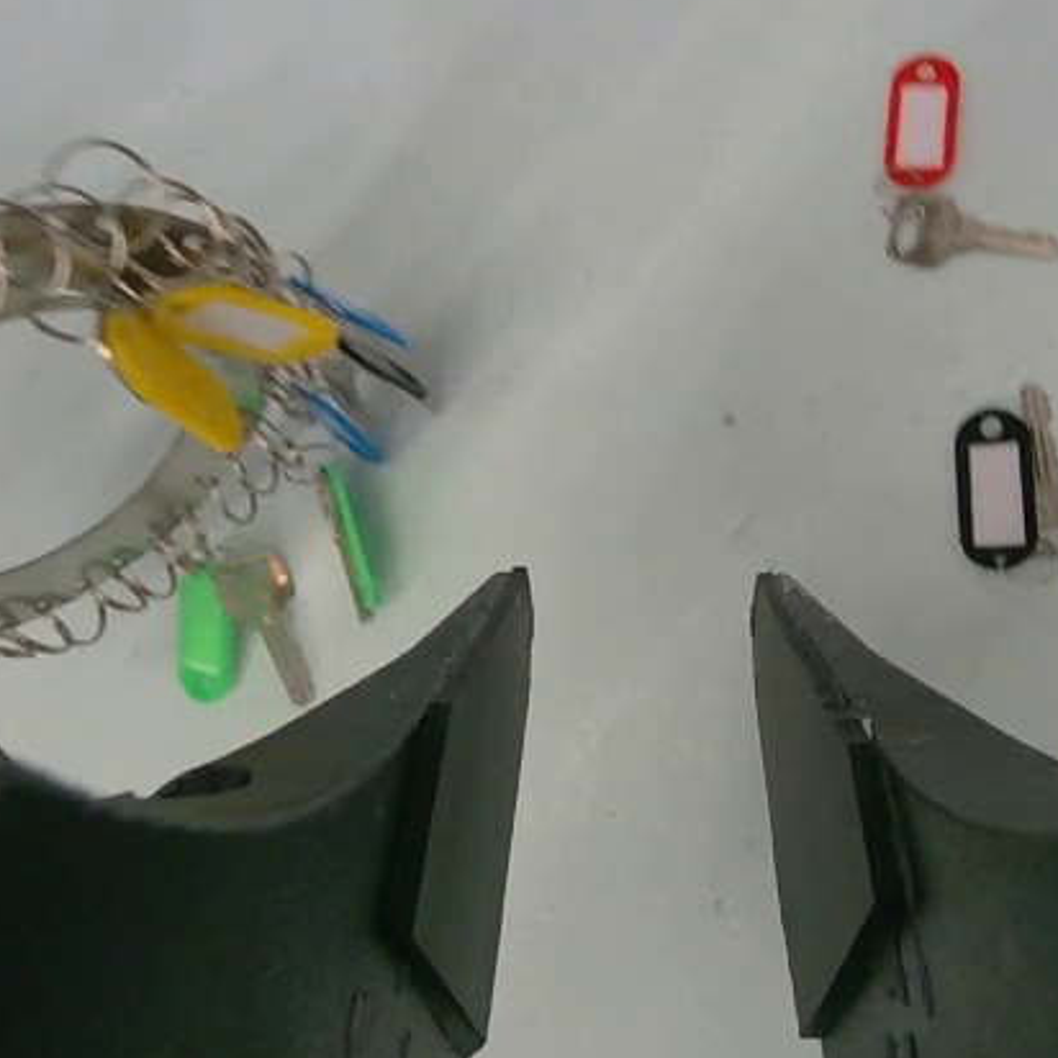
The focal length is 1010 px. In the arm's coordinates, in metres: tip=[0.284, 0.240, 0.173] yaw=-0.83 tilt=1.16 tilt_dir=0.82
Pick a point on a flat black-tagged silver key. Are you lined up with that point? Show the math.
Flat black-tagged silver key: pixel (1002, 486)
Where the gripper would land if it went straight down: (755, 672)
Error right in the image ≈ 0.076 m
Error up in the image ≈ 0.052 m
Image right, in the arm's axes = (cos(yaw), sin(yaw)) = (cos(-0.83), sin(-0.83)) = (0.675, -0.738)
Image up, in the arm's axes = (-sin(yaw), cos(yaw)) = (0.738, 0.675)
Move = error right × image right + error up × image up = 0.076 × (0.675, -0.738) + 0.052 × (0.738, 0.675) = (0.090, -0.021) m
Target = tip + move = (0.284, 0.240) + (0.090, -0.021) = (0.374, 0.219) m
Length of the move = √(0.090² + (-0.021)²) = 0.092 m
Lined up (within 0.02 m)? 0.092 ≥ 0.02, so no
